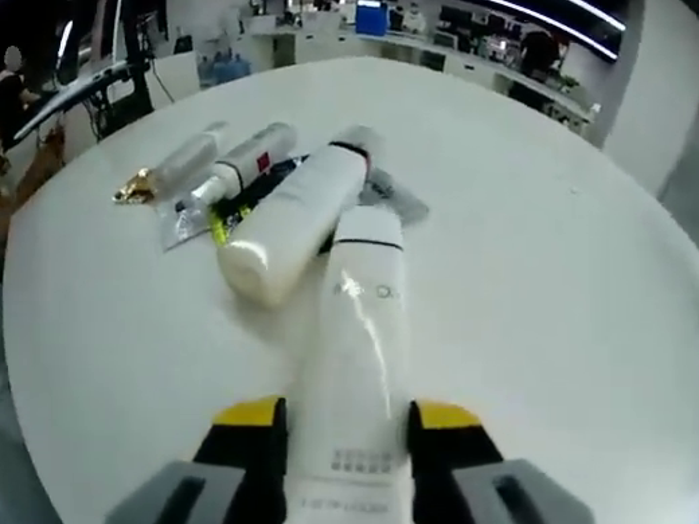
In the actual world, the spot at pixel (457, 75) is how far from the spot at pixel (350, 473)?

Looks like 236.8 cm.

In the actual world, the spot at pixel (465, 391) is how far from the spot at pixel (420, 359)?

Looks like 3.1 cm.

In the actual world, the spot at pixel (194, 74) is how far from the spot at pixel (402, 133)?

Looks like 207.1 cm.

